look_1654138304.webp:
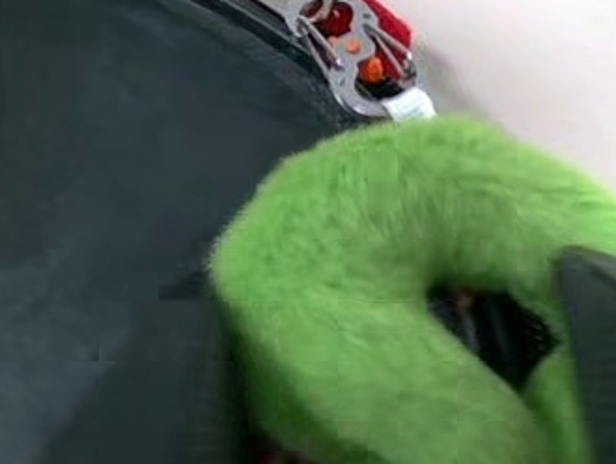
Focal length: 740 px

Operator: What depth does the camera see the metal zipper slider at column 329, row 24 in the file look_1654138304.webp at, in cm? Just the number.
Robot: 13.4
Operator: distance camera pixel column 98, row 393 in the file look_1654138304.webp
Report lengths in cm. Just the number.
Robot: 7.5
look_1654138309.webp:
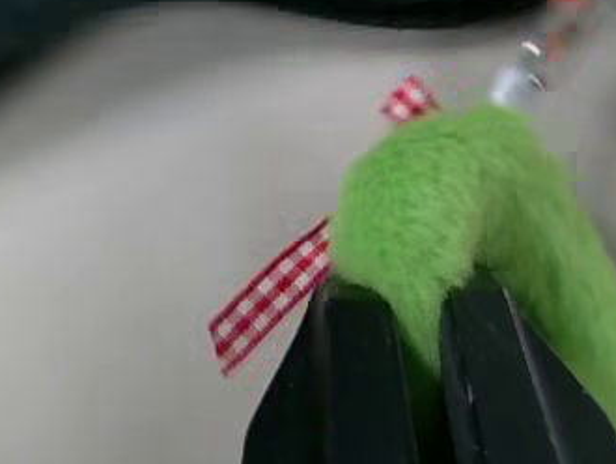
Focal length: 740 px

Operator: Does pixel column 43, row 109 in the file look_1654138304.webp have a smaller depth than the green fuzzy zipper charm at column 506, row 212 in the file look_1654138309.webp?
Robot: No
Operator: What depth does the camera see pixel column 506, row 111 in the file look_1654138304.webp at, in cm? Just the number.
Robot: 14.8
